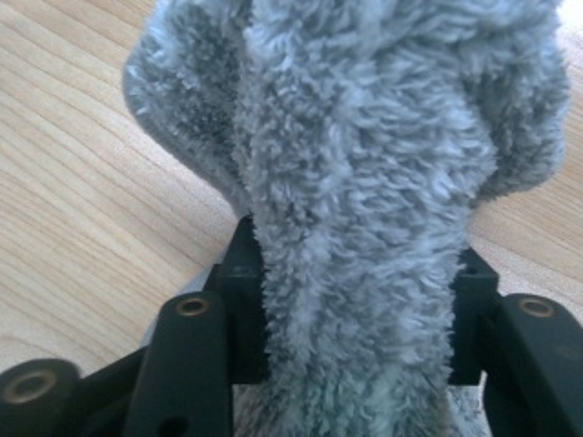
- Of point <115, 330> and point <186, 42>, which sits deeper in the scene?
- Point <115, 330>.
- depth from camera for the fluffy grey cloth seen at <356, 182>
Report lengths in cm.
- 6.3 centimetres.
- dist point <274, 51> to the fluffy grey cloth seen at <356, 182>? Report lengths in cm.
- 2.4 centimetres.
- Under 20 centimetres from the camera, point <436, 312>?
- Yes.
- How far does the camera sit from point <274, 51>? Report lengths in cm.
- 6.0 centimetres.
- closer to camera: point <46, 254> or point <352, 111>?
- Point <352, 111>.
- How far would I have to move to get from point <352, 111> to point <356, 363> in a straight line? Report lengths in cm.
- 4.4 centimetres.
- Let me know the depth of point <356, 363>. Report lengths in cm.
- 7.1 centimetres.
